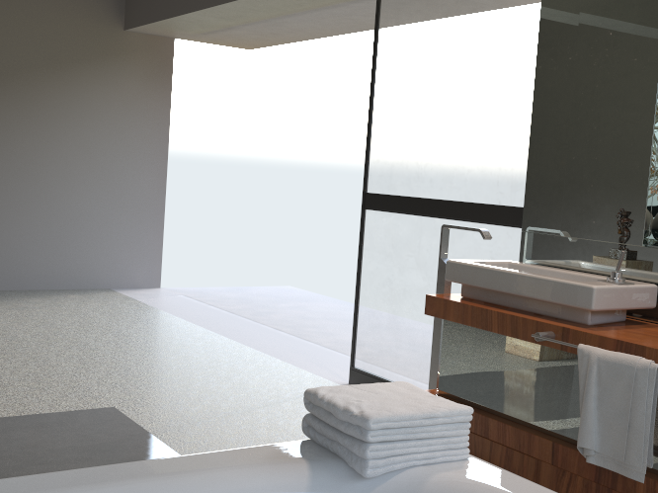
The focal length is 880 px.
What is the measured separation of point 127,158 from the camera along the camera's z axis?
786 cm

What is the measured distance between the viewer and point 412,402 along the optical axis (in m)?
2.14

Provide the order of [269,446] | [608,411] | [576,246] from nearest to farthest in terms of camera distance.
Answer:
[269,446]
[608,411]
[576,246]

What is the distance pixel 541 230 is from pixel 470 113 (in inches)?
124

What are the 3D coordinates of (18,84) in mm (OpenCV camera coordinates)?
(-2598, -1355, 7259)

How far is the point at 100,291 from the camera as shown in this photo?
7.68m

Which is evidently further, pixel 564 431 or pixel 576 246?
pixel 576 246

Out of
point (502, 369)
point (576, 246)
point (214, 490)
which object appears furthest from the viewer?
point (576, 246)

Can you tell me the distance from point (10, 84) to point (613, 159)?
5459 mm

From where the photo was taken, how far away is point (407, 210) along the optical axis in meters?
4.55

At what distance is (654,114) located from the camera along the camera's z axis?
3.23 metres

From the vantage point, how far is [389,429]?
6.59 feet

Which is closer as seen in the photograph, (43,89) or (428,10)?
(43,89)

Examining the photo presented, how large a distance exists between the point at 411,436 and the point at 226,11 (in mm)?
4978

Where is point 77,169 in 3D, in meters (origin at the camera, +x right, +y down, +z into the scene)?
(-2.20, -0.67, 7.62)

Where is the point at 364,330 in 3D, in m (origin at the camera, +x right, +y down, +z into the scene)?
(0.45, 1.09, 11.42)

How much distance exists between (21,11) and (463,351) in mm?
5393

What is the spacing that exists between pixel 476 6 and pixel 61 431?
318 inches

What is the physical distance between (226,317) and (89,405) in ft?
8.91

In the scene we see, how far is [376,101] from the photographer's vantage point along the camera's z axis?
7.64 m

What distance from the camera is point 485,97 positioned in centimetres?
661

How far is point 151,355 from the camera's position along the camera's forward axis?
5.32 metres
